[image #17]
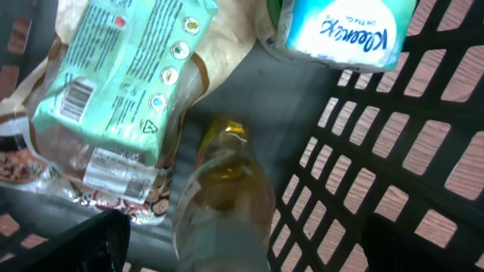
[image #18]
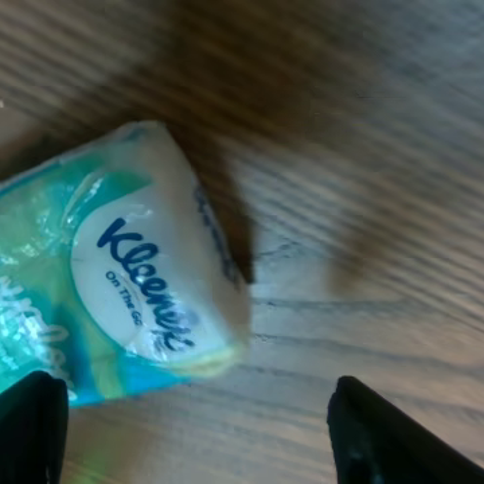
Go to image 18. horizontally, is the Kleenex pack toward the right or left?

left

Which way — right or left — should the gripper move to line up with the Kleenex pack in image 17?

right

